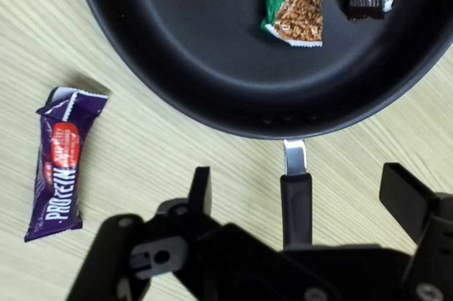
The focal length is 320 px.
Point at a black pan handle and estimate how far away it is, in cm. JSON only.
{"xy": [296, 210], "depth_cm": 25.6}
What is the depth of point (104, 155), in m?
0.292
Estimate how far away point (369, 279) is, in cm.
8.0
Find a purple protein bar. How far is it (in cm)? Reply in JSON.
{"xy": [63, 167], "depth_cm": 25.4}
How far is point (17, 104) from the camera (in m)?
0.261
